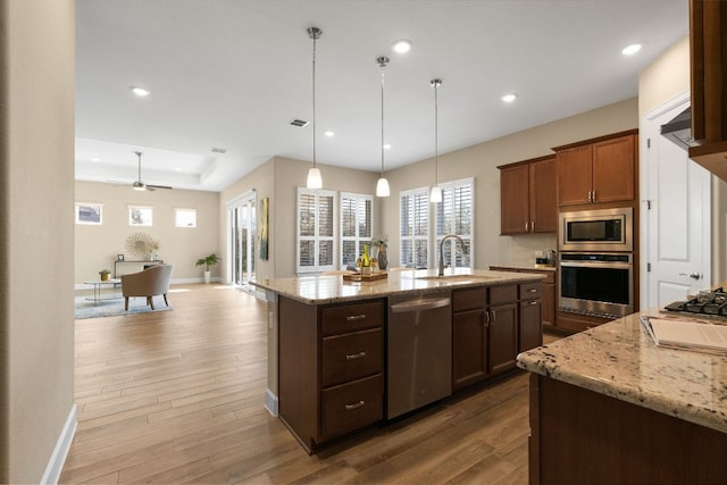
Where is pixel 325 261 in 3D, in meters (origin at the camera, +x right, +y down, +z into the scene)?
(-0.81, 0.41, 7.17)

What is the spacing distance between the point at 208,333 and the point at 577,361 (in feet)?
15.3

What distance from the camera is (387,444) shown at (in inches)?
77.9

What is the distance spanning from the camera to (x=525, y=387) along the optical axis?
2.74 m

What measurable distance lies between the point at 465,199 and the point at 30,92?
559 cm

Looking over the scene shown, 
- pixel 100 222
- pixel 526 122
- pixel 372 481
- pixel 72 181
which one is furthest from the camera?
pixel 100 222

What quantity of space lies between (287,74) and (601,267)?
4.00 metres

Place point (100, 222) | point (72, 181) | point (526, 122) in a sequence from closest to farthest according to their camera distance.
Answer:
point (72, 181) → point (526, 122) → point (100, 222)

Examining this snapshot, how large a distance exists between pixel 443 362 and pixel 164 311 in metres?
5.44

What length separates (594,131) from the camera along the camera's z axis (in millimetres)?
4277

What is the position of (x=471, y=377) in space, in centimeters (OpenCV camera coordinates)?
(84, 104, 260)

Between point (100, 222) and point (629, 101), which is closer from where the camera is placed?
point (629, 101)

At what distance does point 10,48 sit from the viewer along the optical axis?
1149 millimetres

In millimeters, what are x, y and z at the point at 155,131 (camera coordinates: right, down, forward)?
(-3181, -1699, 5141)

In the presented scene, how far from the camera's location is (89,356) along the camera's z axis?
357cm

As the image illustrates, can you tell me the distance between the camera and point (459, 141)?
222 inches

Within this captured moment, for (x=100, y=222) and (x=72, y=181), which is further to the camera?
(x=100, y=222)

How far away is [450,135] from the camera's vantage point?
5344 mm

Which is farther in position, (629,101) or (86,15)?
(629,101)

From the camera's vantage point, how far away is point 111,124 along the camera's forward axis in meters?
4.82

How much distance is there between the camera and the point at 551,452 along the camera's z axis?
2.63 ft

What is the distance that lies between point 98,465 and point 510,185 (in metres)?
5.18

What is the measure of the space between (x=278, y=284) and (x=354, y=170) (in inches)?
219
